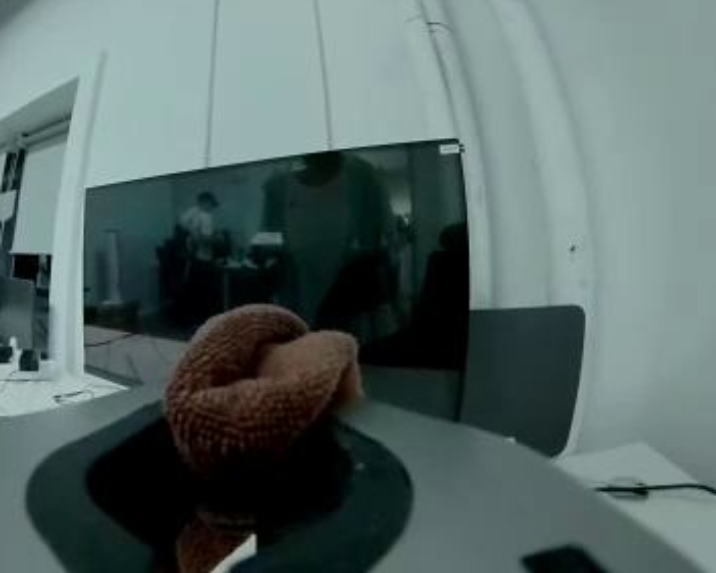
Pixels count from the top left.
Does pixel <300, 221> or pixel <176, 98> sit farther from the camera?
It's pixel <176, 98>.
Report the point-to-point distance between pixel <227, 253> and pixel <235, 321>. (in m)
~0.333 m
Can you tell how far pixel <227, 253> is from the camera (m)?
The depth is 0.386 m.
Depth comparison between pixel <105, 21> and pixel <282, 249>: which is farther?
The farther one is pixel <105, 21>.
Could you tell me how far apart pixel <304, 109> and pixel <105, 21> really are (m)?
roughly 1.013 m
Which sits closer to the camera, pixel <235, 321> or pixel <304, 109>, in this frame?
It looks like pixel <235, 321> is nearer.
